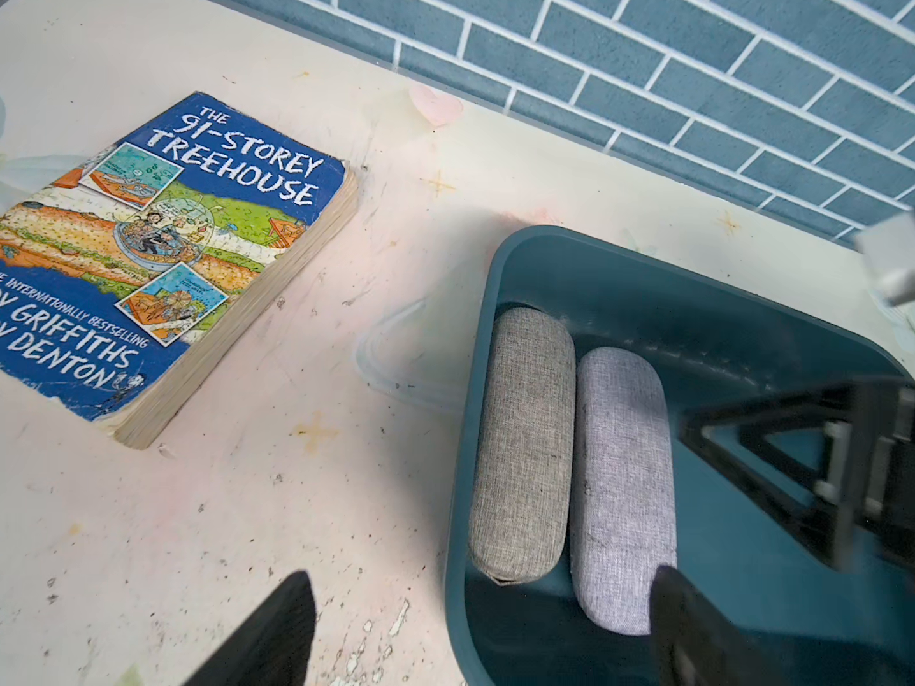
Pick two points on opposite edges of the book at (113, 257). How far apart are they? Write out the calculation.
Real span ≈ 19.5 cm
Edge pixels: (10, 374), (241, 113)
Apparent span = √((241 - 10)² + (374 - 113)²) = 349 px
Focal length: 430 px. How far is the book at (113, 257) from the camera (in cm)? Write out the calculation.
Depth = focal length × real span / apparent span = 430 × 19.5 / 349 = 24.0 cm
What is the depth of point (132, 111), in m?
0.309
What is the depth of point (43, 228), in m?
0.232
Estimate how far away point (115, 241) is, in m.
0.238
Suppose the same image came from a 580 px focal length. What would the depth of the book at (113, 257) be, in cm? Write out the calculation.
Depth = focal length × real span / apparent span = 580 × 19.5 / 349 = 32.4 cm
